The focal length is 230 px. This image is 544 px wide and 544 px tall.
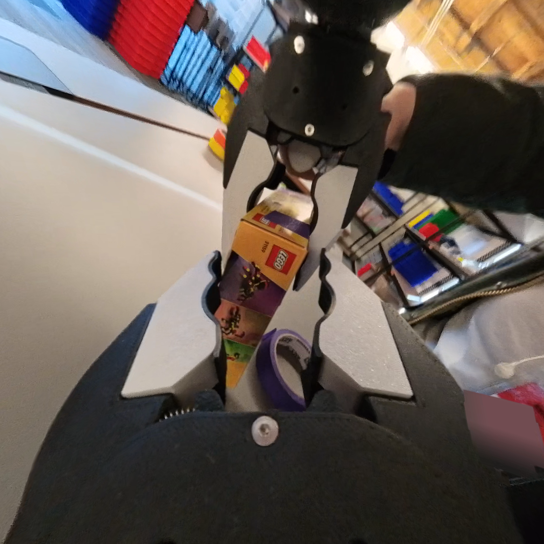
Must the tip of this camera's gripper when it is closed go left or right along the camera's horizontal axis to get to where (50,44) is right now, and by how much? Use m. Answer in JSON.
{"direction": "left", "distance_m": 0.386}

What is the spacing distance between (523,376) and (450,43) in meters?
5.346

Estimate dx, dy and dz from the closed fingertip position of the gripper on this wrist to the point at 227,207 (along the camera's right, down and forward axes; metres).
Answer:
(-0.031, -0.032, 0.013)

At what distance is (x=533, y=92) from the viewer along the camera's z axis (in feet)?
0.655

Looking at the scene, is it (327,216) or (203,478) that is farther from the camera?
(327,216)

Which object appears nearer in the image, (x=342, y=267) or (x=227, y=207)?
(x=342, y=267)

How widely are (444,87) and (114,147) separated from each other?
413 mm

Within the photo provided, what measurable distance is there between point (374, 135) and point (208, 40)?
16.966 ft

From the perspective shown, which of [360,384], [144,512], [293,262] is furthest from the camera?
[293,262]

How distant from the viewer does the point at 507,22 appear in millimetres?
2894

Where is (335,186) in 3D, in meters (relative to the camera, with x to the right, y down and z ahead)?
(0.043, -0.058, 0.153)

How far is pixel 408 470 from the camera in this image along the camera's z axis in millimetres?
44

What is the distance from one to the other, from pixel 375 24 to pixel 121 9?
4501 mm

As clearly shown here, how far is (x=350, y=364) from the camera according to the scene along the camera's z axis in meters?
0.068

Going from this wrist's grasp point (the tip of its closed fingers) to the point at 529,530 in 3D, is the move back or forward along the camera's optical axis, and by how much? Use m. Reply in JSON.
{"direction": "forward", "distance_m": 0.047}

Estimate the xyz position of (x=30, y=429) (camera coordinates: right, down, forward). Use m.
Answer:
(-0.135, 0.088, 0.128)

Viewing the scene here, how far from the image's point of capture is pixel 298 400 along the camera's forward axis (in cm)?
24.3

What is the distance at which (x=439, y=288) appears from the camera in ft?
9.715

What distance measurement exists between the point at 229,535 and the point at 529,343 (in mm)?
335

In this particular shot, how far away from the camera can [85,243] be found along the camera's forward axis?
218 millimetres

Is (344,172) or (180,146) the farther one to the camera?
(180,146)

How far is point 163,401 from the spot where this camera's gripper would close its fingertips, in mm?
108

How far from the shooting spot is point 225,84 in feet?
13.803

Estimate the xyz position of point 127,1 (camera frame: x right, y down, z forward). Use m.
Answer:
(-1.724, -3.240, 2.731)

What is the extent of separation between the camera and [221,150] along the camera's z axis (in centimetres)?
64.3

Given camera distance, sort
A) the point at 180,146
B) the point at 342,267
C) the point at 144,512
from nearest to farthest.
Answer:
the point at 144,512 < the point at 342,267 < the point at 180,146

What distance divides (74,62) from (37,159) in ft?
1.136
